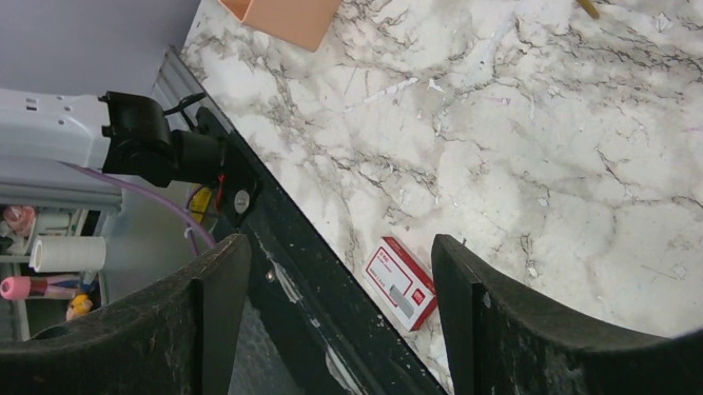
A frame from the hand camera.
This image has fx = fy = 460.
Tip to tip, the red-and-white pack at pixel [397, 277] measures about 7 cm.
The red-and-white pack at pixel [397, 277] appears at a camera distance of 35 cm.
